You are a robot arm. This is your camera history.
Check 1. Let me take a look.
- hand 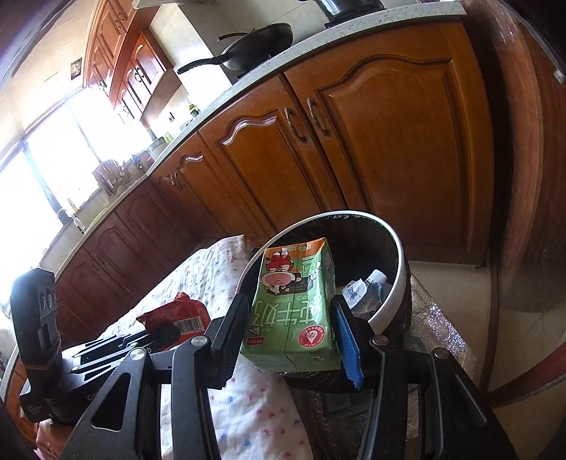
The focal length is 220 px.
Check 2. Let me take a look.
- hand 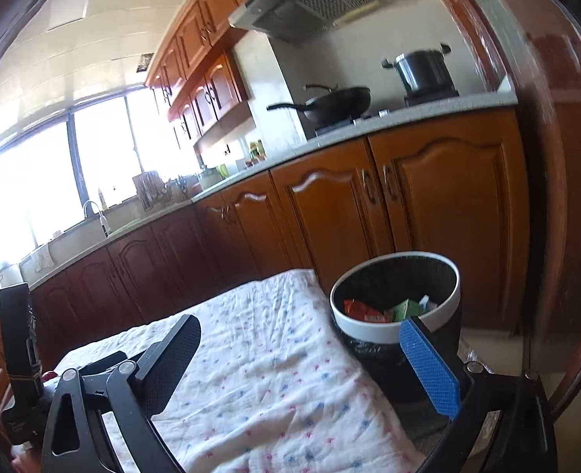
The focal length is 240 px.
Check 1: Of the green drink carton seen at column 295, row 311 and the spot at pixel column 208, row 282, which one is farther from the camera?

That would be the spot at pixel column 208, row 282.

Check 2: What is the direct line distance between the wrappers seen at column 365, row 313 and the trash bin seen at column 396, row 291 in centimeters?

About 12.8 cm.

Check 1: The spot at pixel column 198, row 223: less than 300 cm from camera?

Yep

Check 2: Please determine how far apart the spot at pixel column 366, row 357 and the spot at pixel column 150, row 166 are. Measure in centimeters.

Somewhere around 240.3 cm.

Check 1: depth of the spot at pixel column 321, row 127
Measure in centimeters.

50.4 cm or so.

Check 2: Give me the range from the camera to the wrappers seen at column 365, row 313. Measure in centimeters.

About 32.5 cm.

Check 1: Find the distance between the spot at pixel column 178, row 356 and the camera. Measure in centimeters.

It's about 6.4 cm away.

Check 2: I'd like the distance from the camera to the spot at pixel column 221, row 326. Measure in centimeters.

Roughly 43.6 cm from the viewpoint.

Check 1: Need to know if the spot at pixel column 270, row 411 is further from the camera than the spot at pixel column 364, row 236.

Nope

